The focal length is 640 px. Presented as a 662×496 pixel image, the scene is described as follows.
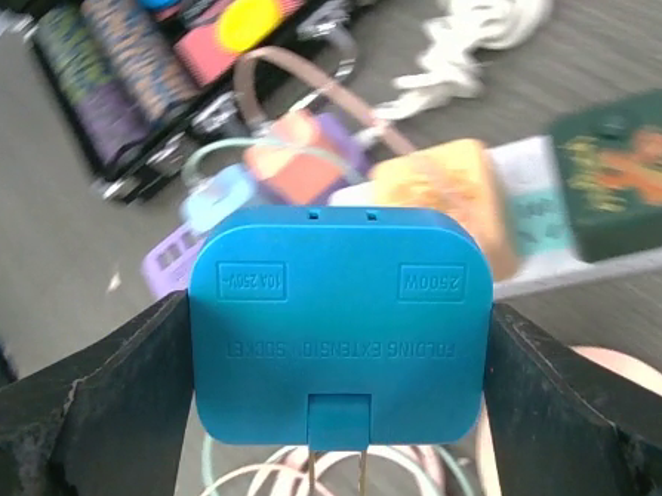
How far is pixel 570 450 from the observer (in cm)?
8.4

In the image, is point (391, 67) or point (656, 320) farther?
point (391, 67)

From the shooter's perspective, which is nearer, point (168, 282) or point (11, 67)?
point (168, 282)

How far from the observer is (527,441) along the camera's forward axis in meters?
0.105

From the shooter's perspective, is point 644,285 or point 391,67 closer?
point 644,285

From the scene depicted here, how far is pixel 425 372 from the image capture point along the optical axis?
0.140 meters

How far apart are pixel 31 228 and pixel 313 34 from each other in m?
0.280

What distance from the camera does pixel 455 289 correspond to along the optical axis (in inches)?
5.28

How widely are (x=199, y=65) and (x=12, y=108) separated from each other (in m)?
0.222

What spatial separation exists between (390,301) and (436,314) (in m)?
0.010

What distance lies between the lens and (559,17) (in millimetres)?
392

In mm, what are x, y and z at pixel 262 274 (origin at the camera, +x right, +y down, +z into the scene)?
(-14, 5, 133)

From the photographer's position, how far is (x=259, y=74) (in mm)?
442

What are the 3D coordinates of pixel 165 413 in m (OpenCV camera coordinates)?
(-0.030, 0.030, 0.119)

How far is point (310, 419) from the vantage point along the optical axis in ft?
0.472

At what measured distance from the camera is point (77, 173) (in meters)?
0.523

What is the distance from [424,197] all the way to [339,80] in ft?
0.582

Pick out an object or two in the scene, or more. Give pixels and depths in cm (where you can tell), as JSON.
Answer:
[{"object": "plug", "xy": [342, 326], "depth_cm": 13.7}, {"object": "strip", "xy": [530, 216], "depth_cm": 32.9}, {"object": "pink socket", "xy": [627, 375]}]
